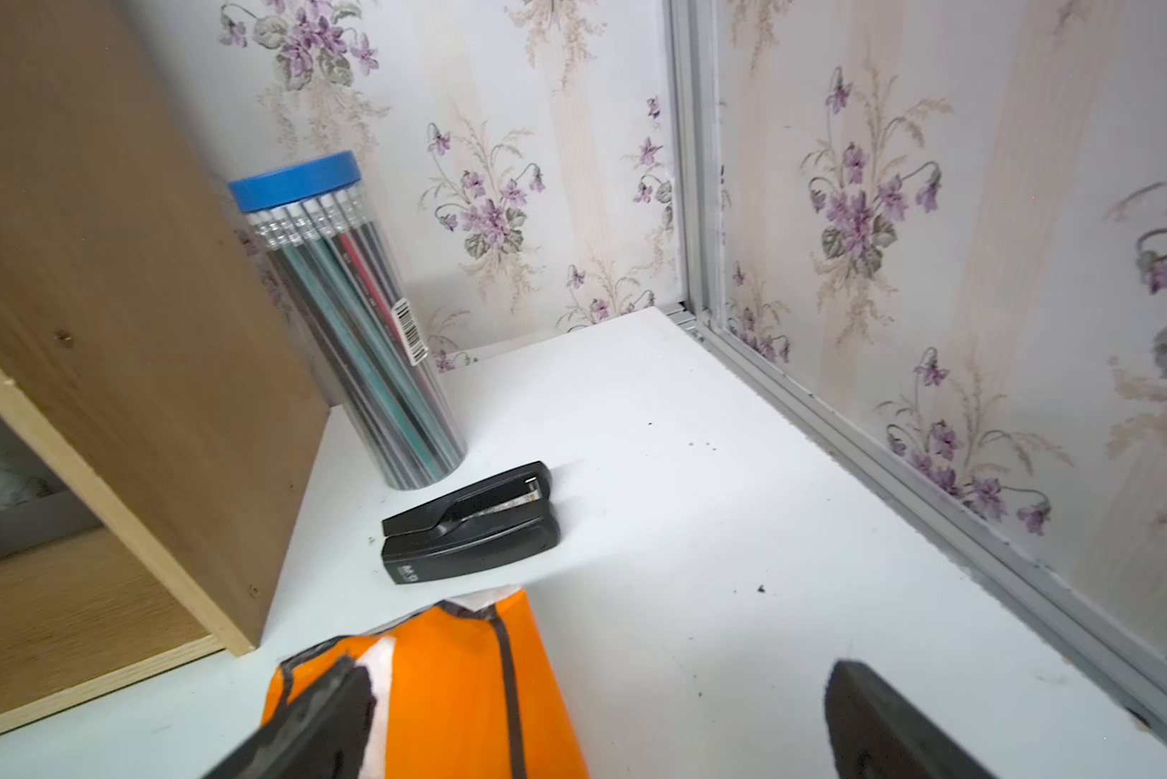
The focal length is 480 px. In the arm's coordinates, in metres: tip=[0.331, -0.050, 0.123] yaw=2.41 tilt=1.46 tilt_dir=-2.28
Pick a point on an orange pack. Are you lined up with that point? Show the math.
Orange pack: pixel (461, 729)
Going straight down, the gripper lands: below the image
Offset right in the image ≈ -0.047 m
Offset up in the image ≈ 0.021 m
Image right, in the arm's axes = (cos(yaw), sin(yaw)) = (cos(2.41), sin(2.41)) = (-0.744, 0.668)
Image up, in the arm's axes = (-sin(yaw), cos(yaw)) = (-0.668, -0.744)
Move = offset right · image right + offset up · image up = -0.047 · (-0.744, 0.668) + 0.021 · (-0.668, -0.744) = (0.021, -0.047) m
Target = tip + move = (0.331, -0.050) + (0.021, -0.047) = (0.352, -0.097) m
Length of the move = √(0.021² + (-0.047)²) = 0.051 m
Lined up (within 0.02 m)? 0.051 ≥ 0.02, so no
